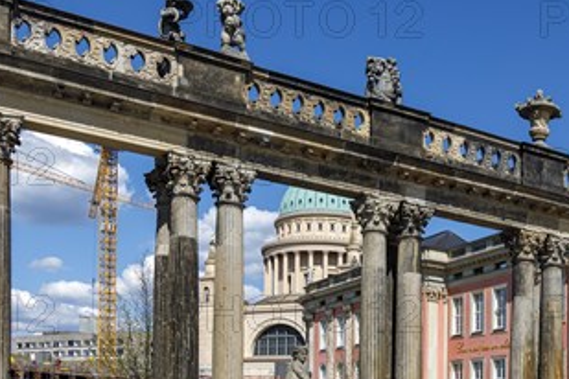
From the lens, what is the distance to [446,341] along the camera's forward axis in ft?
205

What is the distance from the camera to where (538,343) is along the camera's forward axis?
2389 cm

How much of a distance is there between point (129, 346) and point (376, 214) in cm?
2507

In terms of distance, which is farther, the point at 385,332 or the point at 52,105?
the point at 385,332

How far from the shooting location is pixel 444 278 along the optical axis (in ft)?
204

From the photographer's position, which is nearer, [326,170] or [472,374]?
[326,170]

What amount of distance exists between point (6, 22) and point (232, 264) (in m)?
5.93

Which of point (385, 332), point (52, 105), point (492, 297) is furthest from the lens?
point (492, 297)

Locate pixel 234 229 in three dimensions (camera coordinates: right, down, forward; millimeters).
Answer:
(-935, 752, 19434)

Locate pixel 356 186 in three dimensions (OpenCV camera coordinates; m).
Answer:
(1.49, -0.06, 21.13)

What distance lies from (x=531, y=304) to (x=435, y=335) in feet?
131

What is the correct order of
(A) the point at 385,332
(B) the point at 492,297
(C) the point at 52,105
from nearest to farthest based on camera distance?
1. (C) the point at 52,105
2. (A) the point at 385,332
3. (B) the point at 492,297

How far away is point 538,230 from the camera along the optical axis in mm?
23795

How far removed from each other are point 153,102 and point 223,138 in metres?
1.68

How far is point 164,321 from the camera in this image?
19097mm

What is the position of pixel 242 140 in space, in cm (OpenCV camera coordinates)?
(-81, -93, 1975)

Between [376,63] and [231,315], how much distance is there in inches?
258

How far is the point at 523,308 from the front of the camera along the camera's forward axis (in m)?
23.3

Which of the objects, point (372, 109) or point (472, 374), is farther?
point (472, 374)

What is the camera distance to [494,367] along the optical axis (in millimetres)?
57027

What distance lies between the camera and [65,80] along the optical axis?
58.1ft

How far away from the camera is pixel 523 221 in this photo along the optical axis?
23.6m

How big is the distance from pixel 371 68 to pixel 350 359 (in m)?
49.1
